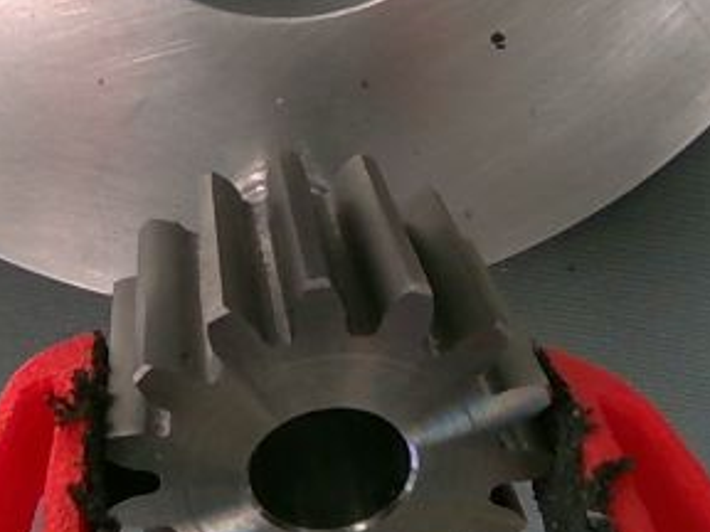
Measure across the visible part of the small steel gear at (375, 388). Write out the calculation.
True size ≈ 3.8 cm
Opposite edges: (115, 379), (548, 394)
Apparent size = √((548 − 115)² + (394 − 379)²) = 433 px
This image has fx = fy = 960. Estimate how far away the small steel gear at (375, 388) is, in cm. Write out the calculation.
Distance = focal length × true size / apparent size = 960 × 3.8 / 433 = 8.4 cm
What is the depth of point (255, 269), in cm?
8.8
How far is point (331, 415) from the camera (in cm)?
9.0
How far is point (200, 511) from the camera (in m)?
0.087
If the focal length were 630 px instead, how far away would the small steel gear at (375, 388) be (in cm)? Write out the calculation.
Distance = focal length × true size / apparent size = 630 × 3.8 / 433 = 5.5 cm
